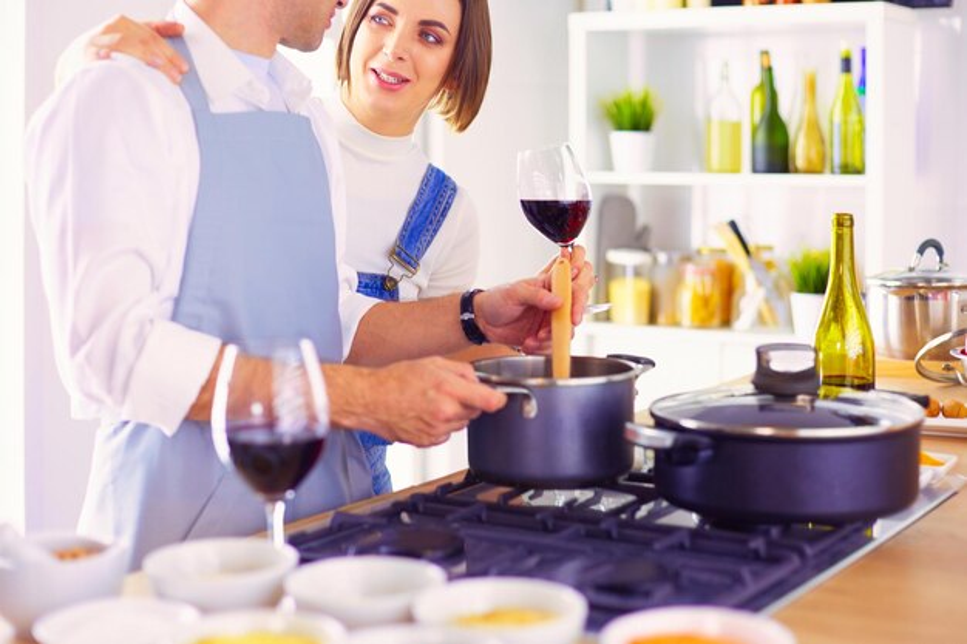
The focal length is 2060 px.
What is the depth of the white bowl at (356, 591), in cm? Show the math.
Edge pixels: (286, 595), (446, 575)
Real span ~ 13.9 cm
Span in the image = sqrt((446 - 286)**2 + (595 - 575)**2) = 161 px
Depth = focal length * real span / span in the image = 2060 * 13.9 / 161 = 177.9 cm
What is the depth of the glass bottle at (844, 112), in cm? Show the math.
Edge pixels: (846, 49), (846, 174)
Real span ~ 26.8 cm
Span in the image = 174 - 49 = 125 px
Depth = focal length * real span / span in the image = 2060 * 26.8 / 125 = 441.7 cm
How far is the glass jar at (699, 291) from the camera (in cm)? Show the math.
Edge pixels: (699, 255), (699, 328)
Real span ~ 16.5 cm
Span in the image = 328 - 255 = 73 px
Depth = focal length * real span / span in the image = 2060 * 16.5 / 73 = 465.6 cm
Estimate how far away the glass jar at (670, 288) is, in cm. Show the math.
Edge pixels: (671, 250), (664, 326)
Real span ~ 17.6 cm
Span in the image = sqrt((671 - 664)**2 + (326 - 250)**2) = 76 px
Depth = focal length * real span / span in the image = 2060 * 17.6 / 76 = 477.1 cm
